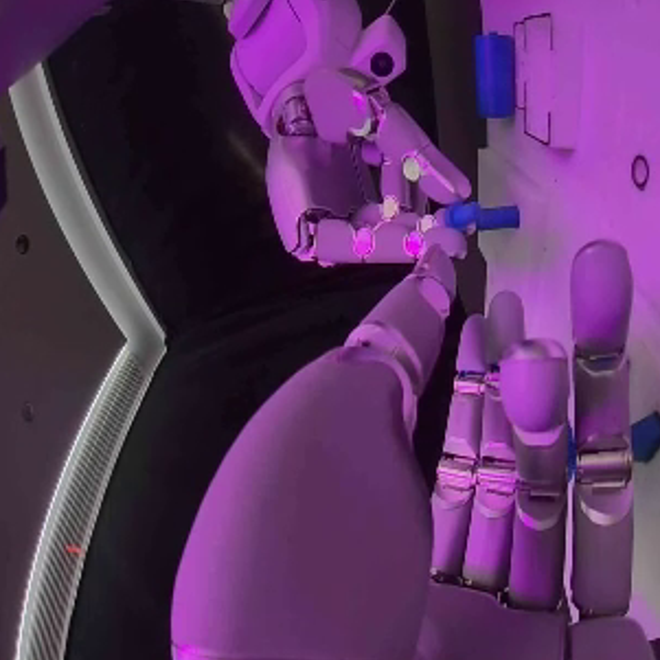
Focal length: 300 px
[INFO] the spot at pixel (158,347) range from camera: 1919mm.
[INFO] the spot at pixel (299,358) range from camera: 1209mm.
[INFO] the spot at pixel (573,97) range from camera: 119mm.
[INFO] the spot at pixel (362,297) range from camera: 1305mm.
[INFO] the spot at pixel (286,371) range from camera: 1197mm.
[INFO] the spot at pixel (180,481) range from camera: 1094mm.
